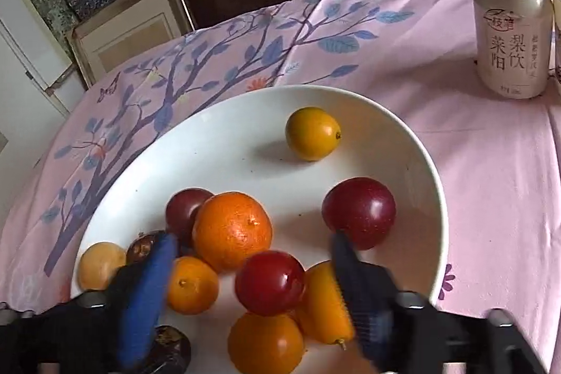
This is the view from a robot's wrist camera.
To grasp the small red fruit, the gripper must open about 2.9 cm.
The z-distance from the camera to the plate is 15.7 cm.
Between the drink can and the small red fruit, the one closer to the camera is the small red fruit.
